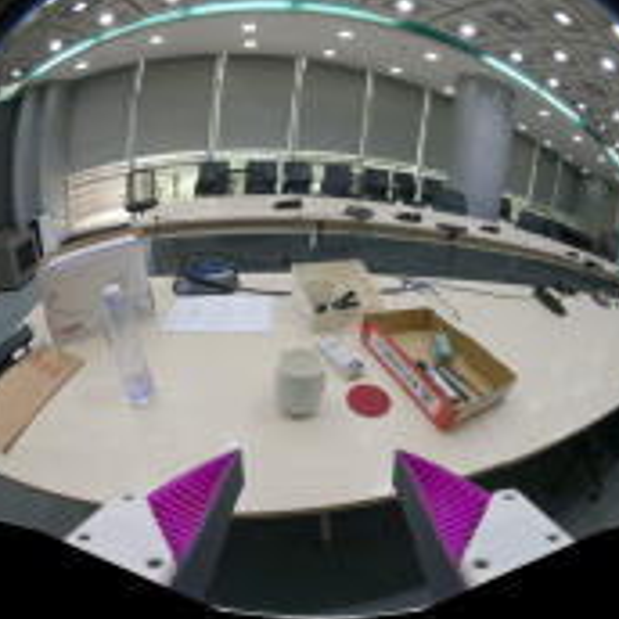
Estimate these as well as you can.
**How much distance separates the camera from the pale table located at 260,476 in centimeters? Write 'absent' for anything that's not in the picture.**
43.4

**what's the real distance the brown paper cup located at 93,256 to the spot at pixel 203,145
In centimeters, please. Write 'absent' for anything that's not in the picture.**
absent

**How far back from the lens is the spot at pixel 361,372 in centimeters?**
65.8

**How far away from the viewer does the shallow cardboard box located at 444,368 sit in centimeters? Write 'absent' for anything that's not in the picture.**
70.3

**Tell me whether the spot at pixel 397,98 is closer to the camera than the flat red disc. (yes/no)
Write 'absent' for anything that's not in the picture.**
No

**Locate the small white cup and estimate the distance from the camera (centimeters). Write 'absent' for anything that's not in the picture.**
300,383, 51.4 cm

